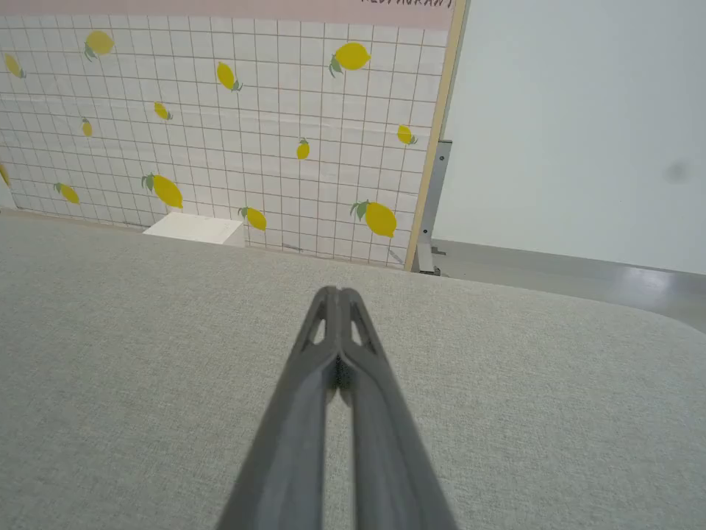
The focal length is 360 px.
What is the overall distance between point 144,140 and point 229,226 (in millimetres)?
309

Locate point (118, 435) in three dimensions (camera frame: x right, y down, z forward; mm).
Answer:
(-154, 112, 226)

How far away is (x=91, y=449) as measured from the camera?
0.708ft

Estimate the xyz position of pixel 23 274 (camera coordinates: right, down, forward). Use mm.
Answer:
(-353, 11, 357)

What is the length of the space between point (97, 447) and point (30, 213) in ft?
4.07

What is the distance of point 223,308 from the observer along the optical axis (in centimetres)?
34.3

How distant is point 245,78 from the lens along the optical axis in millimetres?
793

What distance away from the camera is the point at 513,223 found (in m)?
1.09

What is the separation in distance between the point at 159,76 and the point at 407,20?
1.859 ft

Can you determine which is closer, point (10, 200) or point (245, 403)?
point (245, 403)

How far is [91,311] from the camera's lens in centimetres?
31.8

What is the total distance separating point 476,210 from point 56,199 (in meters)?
1.27

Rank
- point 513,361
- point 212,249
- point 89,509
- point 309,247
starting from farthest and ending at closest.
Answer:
point 309,247, point 212,249, point 513,361, point 89,509

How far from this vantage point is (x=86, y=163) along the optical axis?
955 mm

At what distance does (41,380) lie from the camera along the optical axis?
251 mm

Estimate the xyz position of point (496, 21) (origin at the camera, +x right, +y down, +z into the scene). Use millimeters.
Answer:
(332, -560, 846)

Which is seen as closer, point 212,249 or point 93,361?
point 93,361

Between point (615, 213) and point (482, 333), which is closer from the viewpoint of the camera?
point (482, 333)

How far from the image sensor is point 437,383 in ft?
0.97

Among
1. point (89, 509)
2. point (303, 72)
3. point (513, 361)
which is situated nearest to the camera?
point (89, 509)

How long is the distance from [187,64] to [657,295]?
1.45m

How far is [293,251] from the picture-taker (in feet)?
3.31

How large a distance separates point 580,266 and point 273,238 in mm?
917
